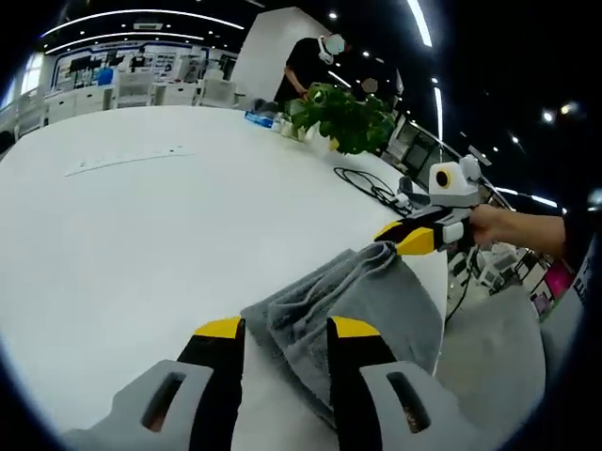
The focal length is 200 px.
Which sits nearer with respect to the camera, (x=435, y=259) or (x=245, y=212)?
(x=245, y=212)

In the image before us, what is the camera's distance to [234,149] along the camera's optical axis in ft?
1.462

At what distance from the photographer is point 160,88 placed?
1515 mm

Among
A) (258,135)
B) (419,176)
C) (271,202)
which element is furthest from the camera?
(419,176)

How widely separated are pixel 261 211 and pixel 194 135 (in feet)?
1.118

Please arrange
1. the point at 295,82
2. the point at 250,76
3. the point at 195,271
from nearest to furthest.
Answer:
the point at 195,271
the point at 295,82
the point at 250,76

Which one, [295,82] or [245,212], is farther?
[295,82]

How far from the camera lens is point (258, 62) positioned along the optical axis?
2.432 meters

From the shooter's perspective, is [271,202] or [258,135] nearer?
[271,202]

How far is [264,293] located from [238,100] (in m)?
3.079

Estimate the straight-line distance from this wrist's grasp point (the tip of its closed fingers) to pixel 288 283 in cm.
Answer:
8.3

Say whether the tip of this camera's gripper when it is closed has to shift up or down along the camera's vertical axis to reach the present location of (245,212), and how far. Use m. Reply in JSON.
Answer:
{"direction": "up", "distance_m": 0.072}

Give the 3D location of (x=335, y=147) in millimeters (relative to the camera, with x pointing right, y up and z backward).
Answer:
(139, 278, -641)

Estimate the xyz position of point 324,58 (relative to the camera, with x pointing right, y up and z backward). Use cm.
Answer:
(24.2, 138.0, -116.7)

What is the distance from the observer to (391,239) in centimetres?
23.3

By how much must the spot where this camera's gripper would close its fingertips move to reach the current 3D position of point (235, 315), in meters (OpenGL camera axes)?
(-0.049, -0.025, -0.031)

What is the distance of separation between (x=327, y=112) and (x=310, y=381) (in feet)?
2.216

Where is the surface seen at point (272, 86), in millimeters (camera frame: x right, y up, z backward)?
(-352, 2182, -2496)

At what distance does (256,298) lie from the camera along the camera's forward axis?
17.8 cm

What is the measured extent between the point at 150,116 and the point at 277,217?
621 millimetres

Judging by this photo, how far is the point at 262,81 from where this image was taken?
2511mm

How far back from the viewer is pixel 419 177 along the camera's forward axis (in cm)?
542.7

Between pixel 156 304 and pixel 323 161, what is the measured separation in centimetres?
64.3

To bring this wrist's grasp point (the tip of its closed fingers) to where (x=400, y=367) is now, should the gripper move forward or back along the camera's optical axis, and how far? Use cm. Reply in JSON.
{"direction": "back", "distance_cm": 7.3}

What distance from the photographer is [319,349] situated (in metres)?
0.135

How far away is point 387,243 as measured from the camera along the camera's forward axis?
213mm

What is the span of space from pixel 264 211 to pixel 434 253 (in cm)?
47.8
